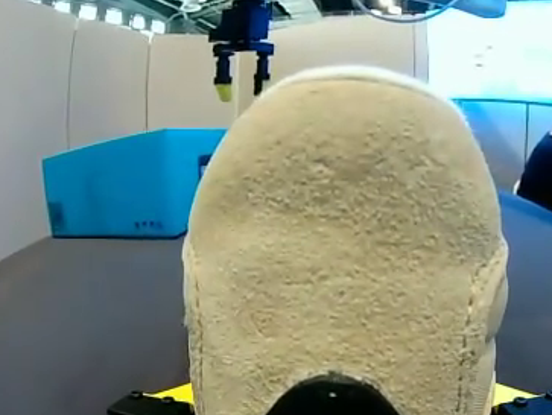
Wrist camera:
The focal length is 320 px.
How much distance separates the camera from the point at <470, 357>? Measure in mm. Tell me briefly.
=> Roughly 46 millimeters.
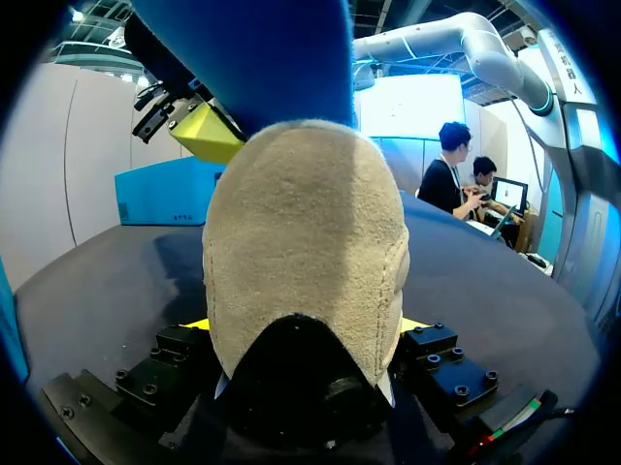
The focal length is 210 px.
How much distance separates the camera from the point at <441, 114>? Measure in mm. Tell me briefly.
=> Roughly 1240 millimeters.
